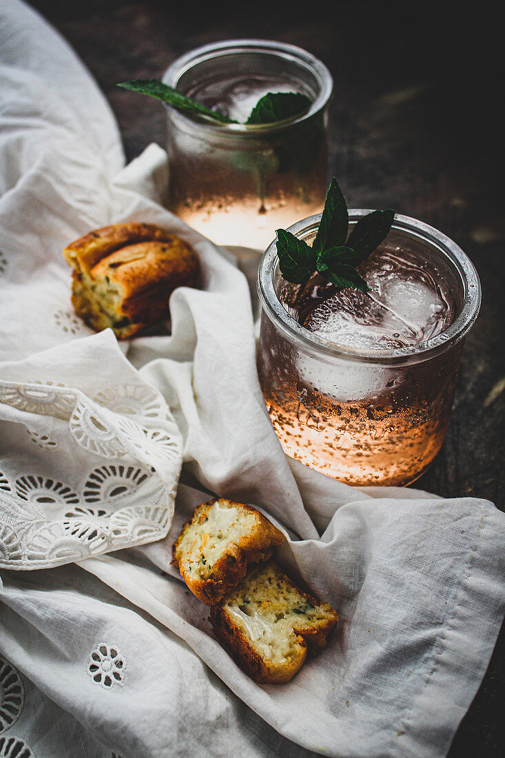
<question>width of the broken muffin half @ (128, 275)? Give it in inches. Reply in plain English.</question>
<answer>The broken muffin half @ (128, 275) is approximately 1.7 in in width.</answer>
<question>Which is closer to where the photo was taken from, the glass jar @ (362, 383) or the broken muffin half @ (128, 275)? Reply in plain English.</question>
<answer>Of the glass jar @ (362, 383) and the broken muffin half @ (128, 275), nearest the camera position is the glass jar.</answer>
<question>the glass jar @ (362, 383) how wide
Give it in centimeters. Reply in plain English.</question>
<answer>The estimated width of the glass jar @ (362, 383) is 7.0 cm.</answer>
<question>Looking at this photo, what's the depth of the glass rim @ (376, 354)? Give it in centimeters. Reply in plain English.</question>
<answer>The camera is separated from the glass rim @ (376, 354) by 27.0 cm.</answer>
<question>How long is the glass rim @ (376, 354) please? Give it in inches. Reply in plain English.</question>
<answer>In real life, the glass rim @ (376, 354) is about 2.9 in long.</answer>
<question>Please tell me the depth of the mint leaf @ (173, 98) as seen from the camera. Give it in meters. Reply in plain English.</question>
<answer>The mint leaf @ (173, 98) sits 0.334 m from the camera.</answer>
